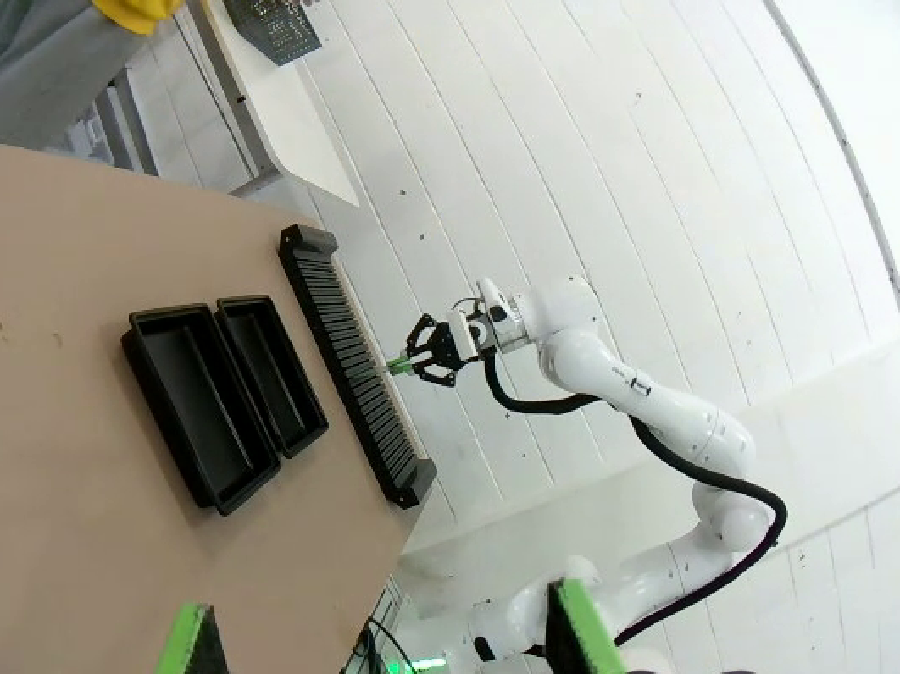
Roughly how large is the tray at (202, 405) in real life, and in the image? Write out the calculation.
Actual span ≈ 19.0 cm
Edges: (159, 310), (245, 500)
Span in pixels = √((245 − 159)² + (500 − 310)²) = 209 px
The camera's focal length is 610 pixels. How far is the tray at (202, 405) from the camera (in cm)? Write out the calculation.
Depth = focal length × actual span ÷ span in pixels = 610 × 19.0 ÷ 209 = 55.5 cm
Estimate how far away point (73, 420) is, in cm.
40.7
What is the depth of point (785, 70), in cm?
157.3
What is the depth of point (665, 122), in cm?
175.6
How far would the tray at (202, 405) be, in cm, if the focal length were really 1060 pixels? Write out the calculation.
Depth = focal length × actual span ÷ span in pixels = 1060 × 19.0 ÷ 209 = 96.4 cm
